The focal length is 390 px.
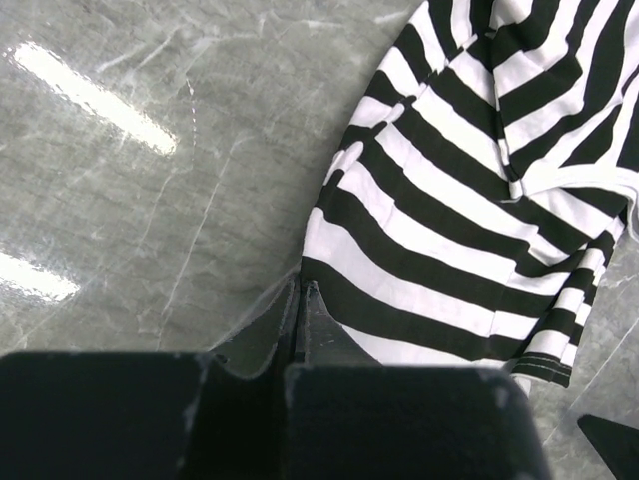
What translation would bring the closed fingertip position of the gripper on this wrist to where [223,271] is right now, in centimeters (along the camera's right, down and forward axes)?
(-4.3, -0.3, 5.3)

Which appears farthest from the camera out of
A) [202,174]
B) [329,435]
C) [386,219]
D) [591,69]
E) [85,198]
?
[591,69]

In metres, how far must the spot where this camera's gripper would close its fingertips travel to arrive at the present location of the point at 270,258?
0.067

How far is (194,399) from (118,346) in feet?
0.577

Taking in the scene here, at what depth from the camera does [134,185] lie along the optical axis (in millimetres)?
180

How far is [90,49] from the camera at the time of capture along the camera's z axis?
16.6 centimetres

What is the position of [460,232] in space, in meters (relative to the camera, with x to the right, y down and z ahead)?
(0.097, -0.007, 0.264)

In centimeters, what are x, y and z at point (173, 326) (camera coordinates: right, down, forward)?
(-7.2, 4.2, 19.5)

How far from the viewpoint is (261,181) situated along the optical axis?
0.206 m

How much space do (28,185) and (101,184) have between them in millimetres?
27

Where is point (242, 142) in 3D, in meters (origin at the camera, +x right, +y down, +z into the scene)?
(-0.039, -0.051, 0.199)

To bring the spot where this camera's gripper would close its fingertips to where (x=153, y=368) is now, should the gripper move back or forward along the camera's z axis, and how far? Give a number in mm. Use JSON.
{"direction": "back", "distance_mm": 116}

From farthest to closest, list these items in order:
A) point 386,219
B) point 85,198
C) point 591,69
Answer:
point 591,69
point 386,219
point 85,198

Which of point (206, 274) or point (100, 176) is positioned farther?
point (206, 274)

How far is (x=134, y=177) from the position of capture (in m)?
0.179

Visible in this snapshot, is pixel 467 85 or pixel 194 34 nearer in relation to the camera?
pixel 194 34

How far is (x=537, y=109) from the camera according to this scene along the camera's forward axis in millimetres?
255

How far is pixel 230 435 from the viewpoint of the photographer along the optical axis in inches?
1.90

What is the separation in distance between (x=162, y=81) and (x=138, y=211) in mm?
61

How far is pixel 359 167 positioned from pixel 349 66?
5.8cm

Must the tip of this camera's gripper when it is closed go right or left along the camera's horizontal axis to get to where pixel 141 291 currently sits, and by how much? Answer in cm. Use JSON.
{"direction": "left", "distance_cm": 7.9}

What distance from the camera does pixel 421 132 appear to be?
24.0 centimetres

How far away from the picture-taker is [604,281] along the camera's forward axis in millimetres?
355

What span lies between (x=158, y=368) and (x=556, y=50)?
0.294m

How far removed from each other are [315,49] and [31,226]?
161 mm

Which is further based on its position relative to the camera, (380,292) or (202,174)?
(380,292)

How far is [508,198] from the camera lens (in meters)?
0.278
